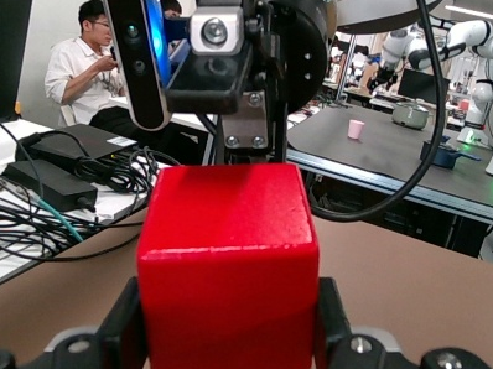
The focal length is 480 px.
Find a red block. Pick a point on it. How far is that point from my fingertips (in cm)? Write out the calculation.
Where the fingertips would meet: pixel (231, 301), depth ≈ 16.4 cm
Red block: pixel (228, 244), depth ≈ 13.0 cm
Ahead = object depth − fingertip depth = 13.0 − 16.4 = -3.4 cm
Right of the fingertips ≈ 0.1 cm
Down from the fingertips ≈ -2.9 cm
Distance = √(ahead² + right² + down²) = √((-3.4)² + 0.1² + (-2.9)²) = 4.5 cm
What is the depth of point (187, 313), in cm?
13.5
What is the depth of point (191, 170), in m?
0.163
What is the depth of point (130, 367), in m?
0.131
